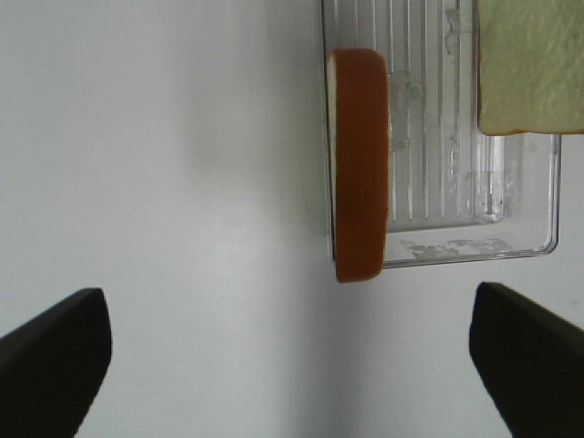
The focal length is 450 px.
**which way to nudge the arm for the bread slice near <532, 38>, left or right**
The answer is right.

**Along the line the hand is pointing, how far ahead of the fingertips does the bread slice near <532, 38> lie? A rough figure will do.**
That'd be 0.13 m.

